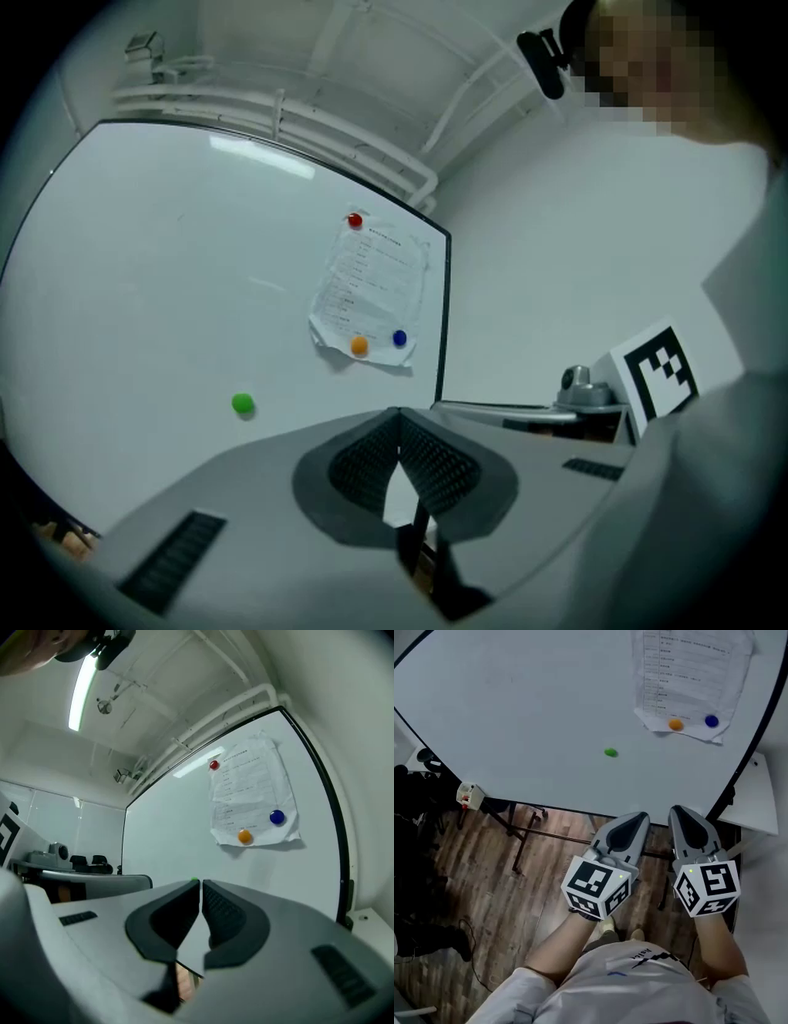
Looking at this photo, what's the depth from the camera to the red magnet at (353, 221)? 33.7 centimeters
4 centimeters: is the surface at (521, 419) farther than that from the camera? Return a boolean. True
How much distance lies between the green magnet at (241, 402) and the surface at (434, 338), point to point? 36.0 centimeters
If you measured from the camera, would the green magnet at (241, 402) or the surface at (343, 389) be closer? The green magnet at (241, 402)
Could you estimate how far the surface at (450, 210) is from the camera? 163.2 centimeters
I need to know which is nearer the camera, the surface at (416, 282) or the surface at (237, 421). The surface at (237, 421)
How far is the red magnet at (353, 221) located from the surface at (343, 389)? 30.7 centimeters
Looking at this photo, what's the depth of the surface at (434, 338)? 39.8 centimeters
